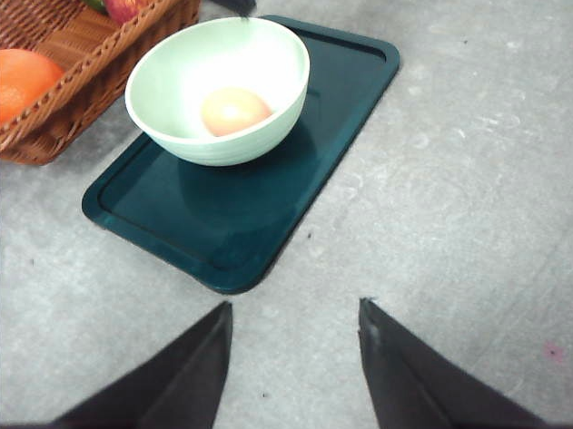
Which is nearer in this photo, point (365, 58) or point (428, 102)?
point (428, 102)

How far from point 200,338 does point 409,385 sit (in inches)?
1.92

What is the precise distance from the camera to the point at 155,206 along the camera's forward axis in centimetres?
31.4

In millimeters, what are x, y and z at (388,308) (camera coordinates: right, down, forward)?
(63, 58, 253)

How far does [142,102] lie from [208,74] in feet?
0.226

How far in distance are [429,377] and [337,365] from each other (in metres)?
0.170

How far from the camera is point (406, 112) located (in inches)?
13.19

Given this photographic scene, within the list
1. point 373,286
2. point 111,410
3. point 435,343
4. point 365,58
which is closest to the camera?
point 111,410

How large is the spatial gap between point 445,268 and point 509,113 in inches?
5.77

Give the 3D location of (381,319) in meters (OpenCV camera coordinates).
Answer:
(0.025, 0.028, 0.109)

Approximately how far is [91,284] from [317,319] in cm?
15.9

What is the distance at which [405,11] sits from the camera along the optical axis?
1.324 ft

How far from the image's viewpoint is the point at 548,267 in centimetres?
25.3

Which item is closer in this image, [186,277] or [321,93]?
[186,277]

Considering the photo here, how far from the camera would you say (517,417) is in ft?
0.219

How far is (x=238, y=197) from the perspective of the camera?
30.8 centimetres

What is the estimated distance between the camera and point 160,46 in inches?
12.58

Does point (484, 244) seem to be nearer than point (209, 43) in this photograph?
Yes

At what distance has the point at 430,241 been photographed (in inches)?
10.73

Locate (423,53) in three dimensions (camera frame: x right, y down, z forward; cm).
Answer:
(12.3, -14.5, 36.9)

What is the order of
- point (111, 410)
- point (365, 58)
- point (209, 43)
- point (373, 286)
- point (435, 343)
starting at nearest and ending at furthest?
point (111, 410) < point (435, 343) < point (373, 286) < point (209, 43) < point (365, 58)

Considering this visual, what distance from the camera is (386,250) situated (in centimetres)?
27.3

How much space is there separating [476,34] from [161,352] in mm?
397
